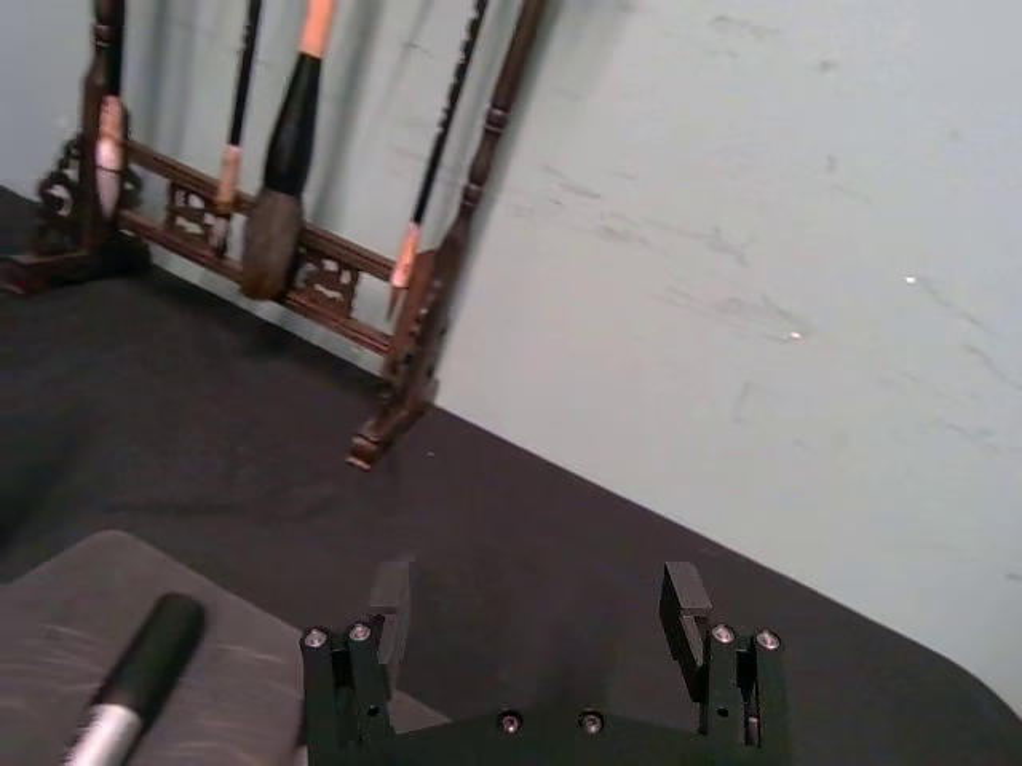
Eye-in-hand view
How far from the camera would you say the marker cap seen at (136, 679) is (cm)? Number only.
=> 20.4
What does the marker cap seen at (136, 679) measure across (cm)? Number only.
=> 2.0
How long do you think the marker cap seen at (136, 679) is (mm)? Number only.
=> 41
